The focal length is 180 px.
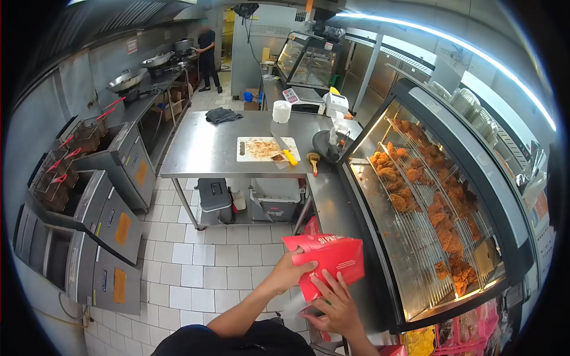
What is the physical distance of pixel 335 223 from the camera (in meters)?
0.773

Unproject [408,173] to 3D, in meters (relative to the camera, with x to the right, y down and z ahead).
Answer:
(0.536, -0.045, 0.638)

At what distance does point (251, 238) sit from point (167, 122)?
63.79 inches

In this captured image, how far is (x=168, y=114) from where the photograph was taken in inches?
69.38

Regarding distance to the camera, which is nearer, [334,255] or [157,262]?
[334,255]

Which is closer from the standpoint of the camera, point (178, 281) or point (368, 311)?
point (368, 311)

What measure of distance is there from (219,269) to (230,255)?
147 mm

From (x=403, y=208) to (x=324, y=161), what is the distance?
1.633 ft

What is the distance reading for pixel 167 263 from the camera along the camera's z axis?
113.8 cm

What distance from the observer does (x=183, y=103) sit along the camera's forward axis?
7.163ft

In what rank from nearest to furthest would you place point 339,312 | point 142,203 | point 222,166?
point 339,312
point 222,166
point 142,203

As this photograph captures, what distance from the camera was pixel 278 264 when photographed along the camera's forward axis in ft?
1.143

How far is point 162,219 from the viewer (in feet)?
4.426

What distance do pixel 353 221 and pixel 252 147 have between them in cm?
66.4

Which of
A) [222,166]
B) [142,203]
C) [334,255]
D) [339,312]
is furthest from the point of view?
[142,203]

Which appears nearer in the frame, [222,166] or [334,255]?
[334,255]

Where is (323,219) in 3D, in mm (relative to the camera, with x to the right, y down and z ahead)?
(186, 158, 788)

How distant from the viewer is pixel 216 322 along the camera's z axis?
30.6 centimetres

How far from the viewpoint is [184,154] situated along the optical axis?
0.927m

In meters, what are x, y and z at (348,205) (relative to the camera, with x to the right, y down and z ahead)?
(0.319, 0.102, 0.835)

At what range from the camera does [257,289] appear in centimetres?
31.8

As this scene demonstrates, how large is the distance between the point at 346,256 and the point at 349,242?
43 millimetres

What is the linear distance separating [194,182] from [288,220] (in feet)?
3.333
